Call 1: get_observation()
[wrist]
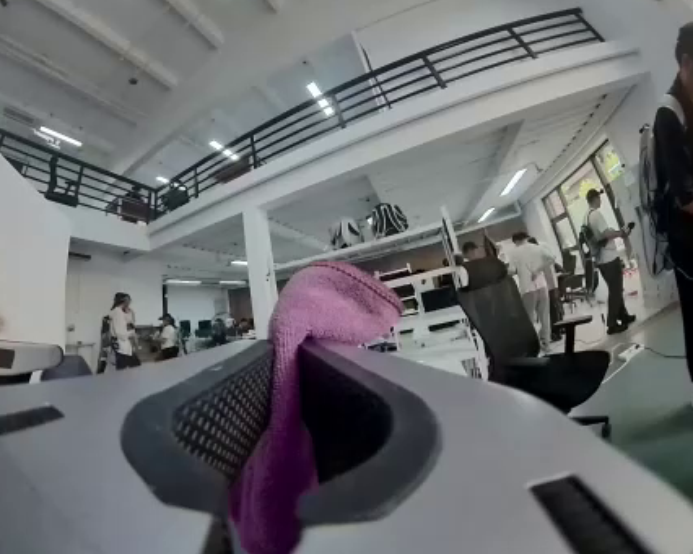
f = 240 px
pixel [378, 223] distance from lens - 2.41 m
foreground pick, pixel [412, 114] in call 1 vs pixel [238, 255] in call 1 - Pixel [412, 114] in call 1
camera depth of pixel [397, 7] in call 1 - 2.33 m
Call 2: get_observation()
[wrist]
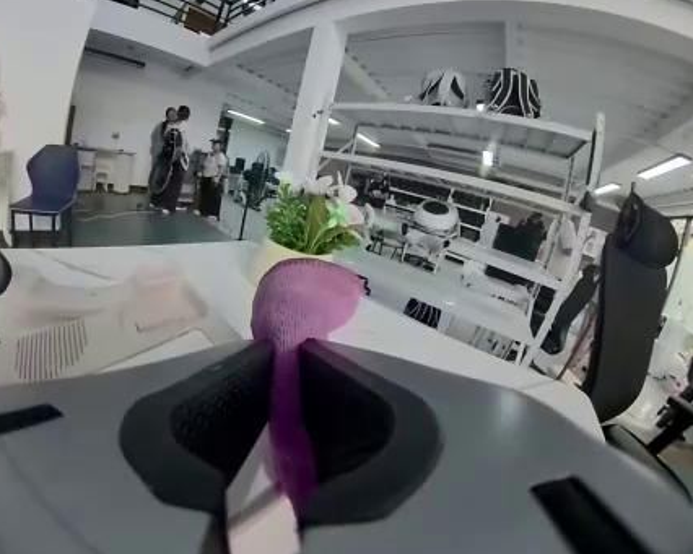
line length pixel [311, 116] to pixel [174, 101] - 3.70 m
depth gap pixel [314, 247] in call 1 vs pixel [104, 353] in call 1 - 2.44 m
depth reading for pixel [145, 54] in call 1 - 2.52 m
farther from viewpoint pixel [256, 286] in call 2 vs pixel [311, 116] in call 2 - Pixel [311, 116] in call 2
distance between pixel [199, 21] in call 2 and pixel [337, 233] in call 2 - 4.75 m
